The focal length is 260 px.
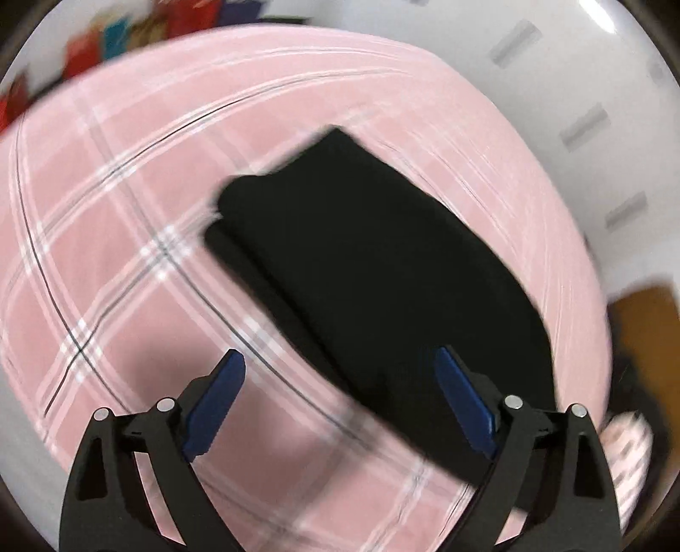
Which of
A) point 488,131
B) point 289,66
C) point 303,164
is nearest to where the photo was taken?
point 303,164

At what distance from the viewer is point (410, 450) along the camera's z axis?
165 millimetres

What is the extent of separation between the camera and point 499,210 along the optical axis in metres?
0.388

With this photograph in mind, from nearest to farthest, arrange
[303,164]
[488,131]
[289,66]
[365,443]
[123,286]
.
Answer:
1. [123,286]
2. [365,443]
3. [303,164]
4. [289,66]
5. [488,131]

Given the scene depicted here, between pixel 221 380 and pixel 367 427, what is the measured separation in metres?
0.111

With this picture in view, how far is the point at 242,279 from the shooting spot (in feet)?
0.508

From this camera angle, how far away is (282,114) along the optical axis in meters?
0.225

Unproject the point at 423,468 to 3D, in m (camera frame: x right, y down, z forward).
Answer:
(0.066, 0.150, 0.163)

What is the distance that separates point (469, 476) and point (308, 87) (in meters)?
0.464

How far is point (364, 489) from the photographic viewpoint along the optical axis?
0.139 m

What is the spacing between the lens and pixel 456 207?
0.307 meters

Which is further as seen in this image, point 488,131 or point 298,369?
point 488,131

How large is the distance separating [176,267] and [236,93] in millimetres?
199

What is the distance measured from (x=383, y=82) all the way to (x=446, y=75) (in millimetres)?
628

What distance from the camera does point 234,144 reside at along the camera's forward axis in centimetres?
18.6

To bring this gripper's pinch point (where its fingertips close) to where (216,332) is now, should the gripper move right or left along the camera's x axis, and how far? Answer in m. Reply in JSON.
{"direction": "left", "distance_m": 0.070}

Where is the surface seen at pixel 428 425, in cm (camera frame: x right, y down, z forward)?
(6.7, 11.0, 17.1)

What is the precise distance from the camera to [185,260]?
141 millimetres

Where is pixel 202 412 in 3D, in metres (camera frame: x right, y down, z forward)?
(-0.045, 0.043, 0.070)

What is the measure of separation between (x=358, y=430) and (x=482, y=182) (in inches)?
16.90

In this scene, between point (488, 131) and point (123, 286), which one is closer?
point (123, 286)

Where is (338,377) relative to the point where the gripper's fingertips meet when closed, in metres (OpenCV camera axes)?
(-0.001, 0.027, 0.030)

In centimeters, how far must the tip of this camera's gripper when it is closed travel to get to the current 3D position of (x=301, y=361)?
3.7

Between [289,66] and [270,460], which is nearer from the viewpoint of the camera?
[270,460]

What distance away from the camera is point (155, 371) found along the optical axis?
112 mm

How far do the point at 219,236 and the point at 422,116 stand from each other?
409 millimetres

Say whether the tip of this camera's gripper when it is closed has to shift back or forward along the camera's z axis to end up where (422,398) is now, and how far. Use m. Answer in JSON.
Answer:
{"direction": "forward", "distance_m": 0.043}
